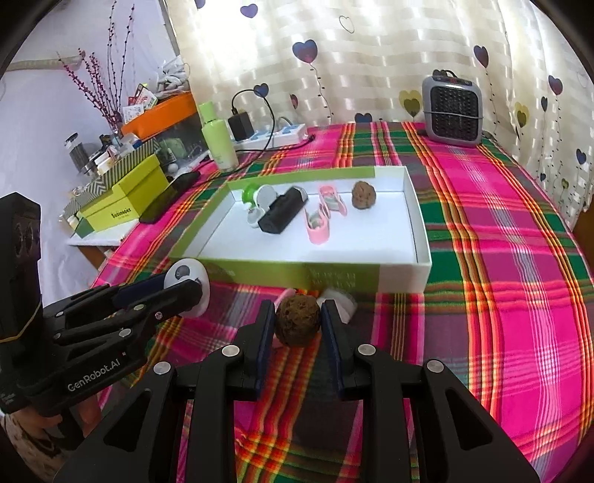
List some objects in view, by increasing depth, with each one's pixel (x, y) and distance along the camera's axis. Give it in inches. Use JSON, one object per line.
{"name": "white green box", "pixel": [384, 247], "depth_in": 7.8}
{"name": "pink plastic clip", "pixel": [317, 224], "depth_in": 8.8}
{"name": "pink plastic clip", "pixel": [329, 195], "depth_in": 10.0}
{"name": "gray portable heater", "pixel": [453, 106], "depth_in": 10.4}
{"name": "light green bottle", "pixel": [215, 132], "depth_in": 14.8}
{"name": "yellow-green box", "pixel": [127, 199], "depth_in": 15.4}
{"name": "white power strip", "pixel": [289, 135], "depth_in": 17.4}
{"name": "orange box", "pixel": [169, 112], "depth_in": 18.5}
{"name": "black power adapter", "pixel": [241, 126], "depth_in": 18.7}

